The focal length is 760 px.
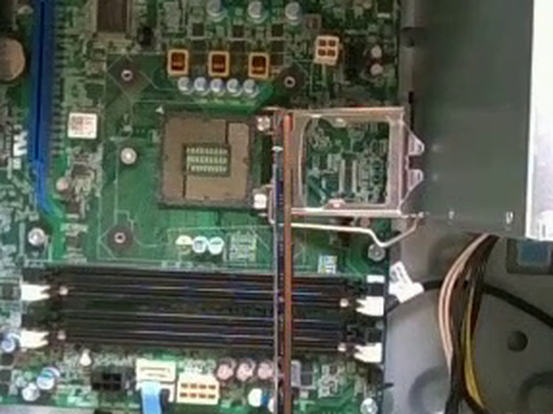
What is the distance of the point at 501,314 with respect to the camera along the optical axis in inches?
14.46

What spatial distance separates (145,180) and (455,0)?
15.4 centimetres

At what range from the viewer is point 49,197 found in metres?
0.347

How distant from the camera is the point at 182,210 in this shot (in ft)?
1.150

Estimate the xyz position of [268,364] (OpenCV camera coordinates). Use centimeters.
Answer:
(-0.4, 7.1, 34.1)

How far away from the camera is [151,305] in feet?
1.140

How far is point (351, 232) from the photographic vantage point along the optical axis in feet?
1.153

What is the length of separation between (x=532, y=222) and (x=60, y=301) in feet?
0.704

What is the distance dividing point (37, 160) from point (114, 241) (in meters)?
0.051

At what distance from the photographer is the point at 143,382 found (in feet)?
1.130

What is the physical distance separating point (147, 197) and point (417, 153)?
122 mm

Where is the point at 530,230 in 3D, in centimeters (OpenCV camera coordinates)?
(6.9, 0.6, 21.3)

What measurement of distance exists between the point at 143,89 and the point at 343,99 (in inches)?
3.63

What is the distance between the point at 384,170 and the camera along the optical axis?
0.354 meters

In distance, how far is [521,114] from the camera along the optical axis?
219mm

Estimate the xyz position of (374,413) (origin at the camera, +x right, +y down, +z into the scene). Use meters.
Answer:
(0.045, 0.095, 0.353)

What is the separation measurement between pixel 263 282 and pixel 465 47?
137 mm

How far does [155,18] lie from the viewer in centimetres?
34.9
